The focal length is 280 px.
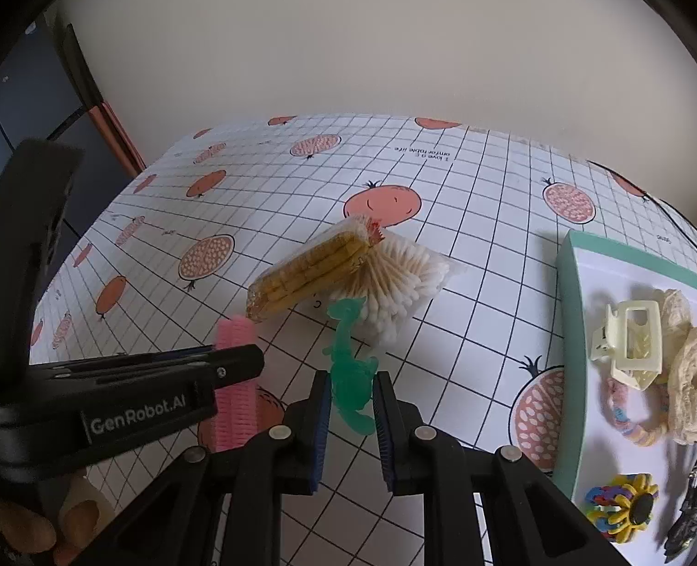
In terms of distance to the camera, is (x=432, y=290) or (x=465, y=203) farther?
(x=465, y=203)

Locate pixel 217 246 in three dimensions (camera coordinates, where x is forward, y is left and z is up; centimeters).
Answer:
(27.0, 13.5, 4.0)

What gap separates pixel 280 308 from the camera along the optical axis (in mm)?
171

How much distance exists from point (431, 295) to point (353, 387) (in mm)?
87

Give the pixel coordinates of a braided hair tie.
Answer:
[631,426]

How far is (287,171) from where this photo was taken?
1.078ft

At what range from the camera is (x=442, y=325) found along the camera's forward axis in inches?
6.75

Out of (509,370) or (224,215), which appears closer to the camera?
(509,370)

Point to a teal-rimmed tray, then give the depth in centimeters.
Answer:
(569, 330), 13.6 centimeters

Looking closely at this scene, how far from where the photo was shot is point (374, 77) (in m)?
0.388

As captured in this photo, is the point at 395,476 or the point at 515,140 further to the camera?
the point at 515,140

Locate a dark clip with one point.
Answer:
[688, 509]

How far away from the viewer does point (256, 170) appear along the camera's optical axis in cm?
35.3

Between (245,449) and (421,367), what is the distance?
0.384 ft

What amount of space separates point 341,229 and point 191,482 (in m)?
0.140

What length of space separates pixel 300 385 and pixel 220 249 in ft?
0.562

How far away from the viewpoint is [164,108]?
27.23 inches

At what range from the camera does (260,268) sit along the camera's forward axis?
0.769ft

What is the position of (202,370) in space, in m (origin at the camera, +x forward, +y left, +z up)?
(0.080, 0.047, -0.028)

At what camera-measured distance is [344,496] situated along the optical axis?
0.397 feet
